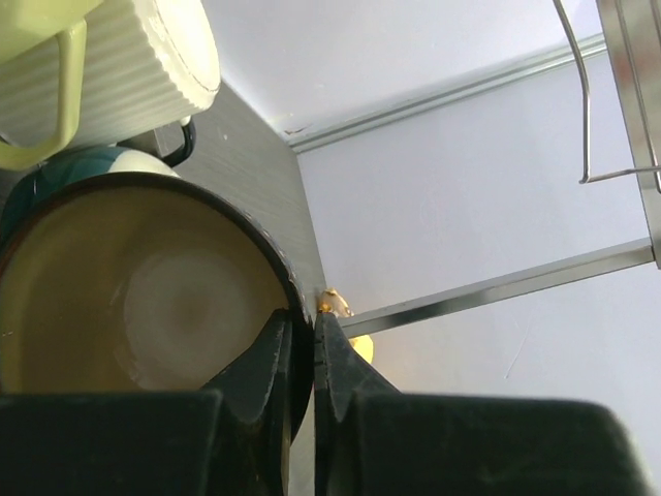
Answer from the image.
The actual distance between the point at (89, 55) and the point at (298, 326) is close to 14.2 cm.
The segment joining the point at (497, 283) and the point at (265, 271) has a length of 16.7 cm.
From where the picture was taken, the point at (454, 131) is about 96.1 cm away.
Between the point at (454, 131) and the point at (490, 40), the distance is 18.8 cm.
